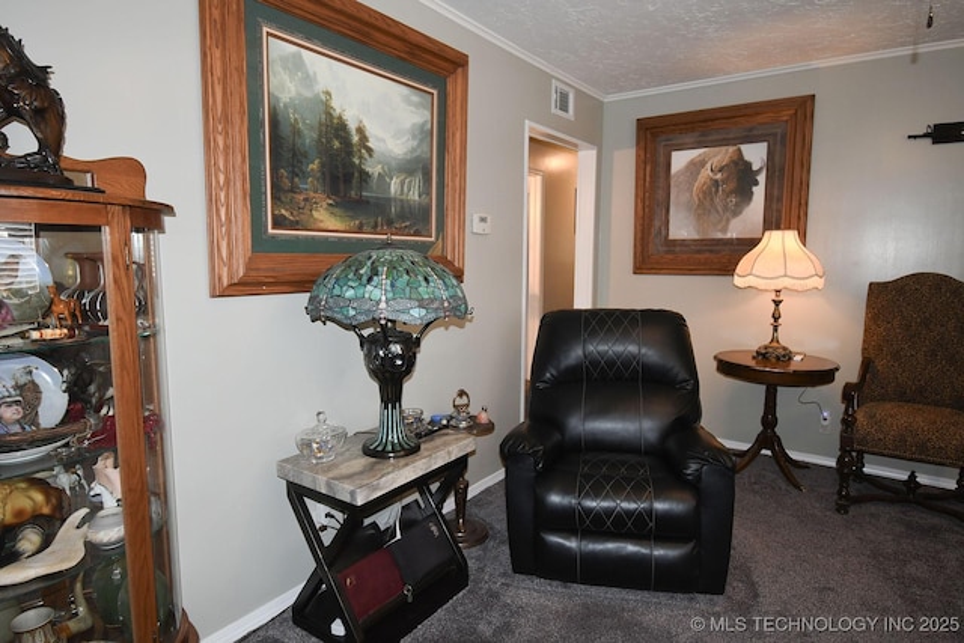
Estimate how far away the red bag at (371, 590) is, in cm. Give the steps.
Endpoints: (347, 600), (399, 569)
Real span ≈ 21.7 cm
Span in pixels = √((399 - 347)² + (600 - 569)²) = 61 px
Focal length ≈ 550 px
Depth = focal length · real span / span in pixels = 550 · 21.7 / 61 = 195.7 cm
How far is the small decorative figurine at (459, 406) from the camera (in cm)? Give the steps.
Endpoints: (465, 389), (460, 429)
Real span ≈ 18.0 cm
Span in pixels = √((465 - 460)² + (429 - 389)²) = 40 px
Depth = focal length · real span / span in pixels = 550 · 18.0 / 40 = 247.5 cm
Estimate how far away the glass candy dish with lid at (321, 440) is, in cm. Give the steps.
Endpoints: (338, 424), (309, 461)
Real span ≈ 16.8 cm
Span in pixels = √((338 - 309)² + (461 - 424)²) = 47 px
Depth = focal length · real span / span in pixels = 550 · 16.8 / 47 = 196.6 cm
